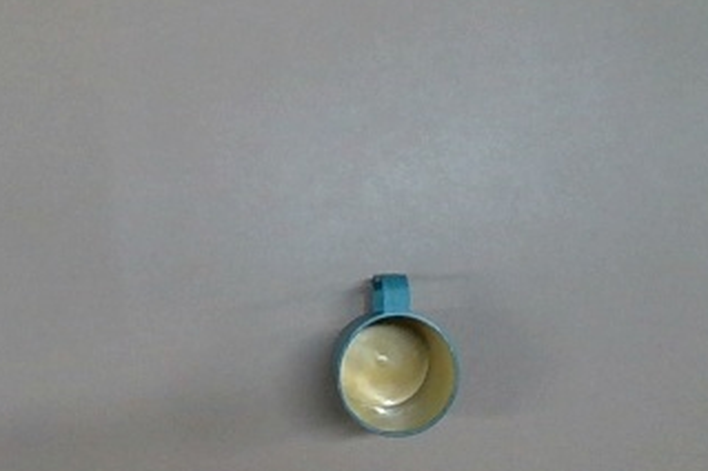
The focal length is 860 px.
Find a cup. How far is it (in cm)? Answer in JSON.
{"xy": [396, 363], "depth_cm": 65.7}
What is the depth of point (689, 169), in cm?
65.3
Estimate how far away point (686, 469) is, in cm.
66.1
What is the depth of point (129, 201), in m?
0.661
